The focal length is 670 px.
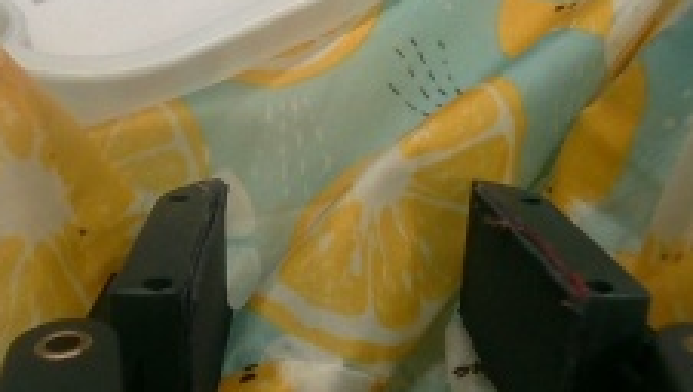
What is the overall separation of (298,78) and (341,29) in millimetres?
13

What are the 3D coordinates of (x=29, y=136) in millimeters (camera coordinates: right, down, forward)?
(-33, -6, 67)

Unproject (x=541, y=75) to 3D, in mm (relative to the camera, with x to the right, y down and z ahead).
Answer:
(33, -21, 119)

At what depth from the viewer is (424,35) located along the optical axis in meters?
0.123

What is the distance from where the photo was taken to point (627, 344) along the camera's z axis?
2.82 inches

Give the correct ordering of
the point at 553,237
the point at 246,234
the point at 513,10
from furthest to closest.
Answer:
the point at 513,10 → the point at 246,234 → the point at 553,237

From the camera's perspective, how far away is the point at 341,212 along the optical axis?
9.0 cm

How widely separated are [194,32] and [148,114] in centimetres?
6.6

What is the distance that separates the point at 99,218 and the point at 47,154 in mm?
13

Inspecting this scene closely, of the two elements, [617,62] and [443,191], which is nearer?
[443,191]

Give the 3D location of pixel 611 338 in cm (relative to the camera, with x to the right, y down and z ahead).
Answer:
(2.7, 1.5, 7.1)

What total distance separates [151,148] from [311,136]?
0.096ft

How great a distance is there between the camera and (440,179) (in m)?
0.097

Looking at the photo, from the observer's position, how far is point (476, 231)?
0.309 feet

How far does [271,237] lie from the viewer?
4.08 inches

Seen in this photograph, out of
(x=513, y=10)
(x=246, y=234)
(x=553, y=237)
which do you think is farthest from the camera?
(x=513, y=10)

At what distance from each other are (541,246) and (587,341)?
14mm

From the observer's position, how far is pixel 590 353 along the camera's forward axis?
7.1 centimetres

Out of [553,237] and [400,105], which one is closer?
[553,237]

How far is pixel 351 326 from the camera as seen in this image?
0.083m

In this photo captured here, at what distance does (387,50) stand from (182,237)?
0.061 metres

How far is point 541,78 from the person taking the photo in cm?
11.9
